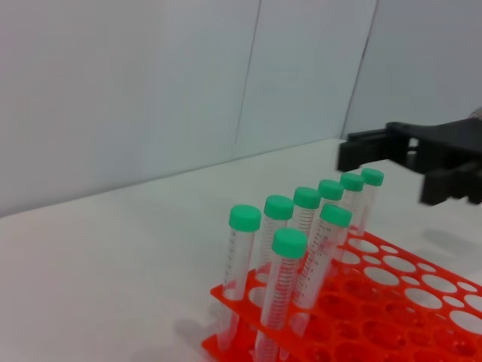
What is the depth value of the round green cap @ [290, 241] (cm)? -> 27.6 centimeters
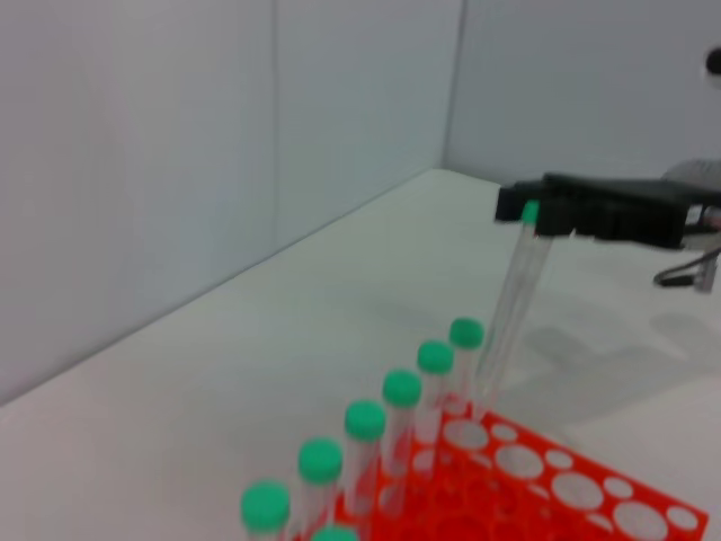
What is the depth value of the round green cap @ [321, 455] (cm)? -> 32.1 centimeters
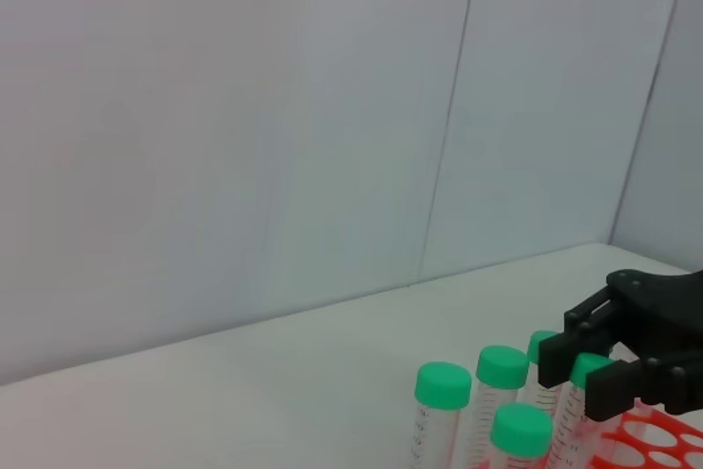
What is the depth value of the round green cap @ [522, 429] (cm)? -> 27.6 centimeters
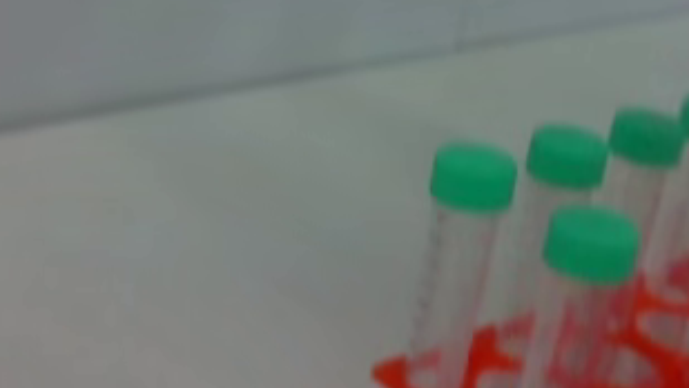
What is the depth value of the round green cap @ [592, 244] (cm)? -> 30.8 centimeters
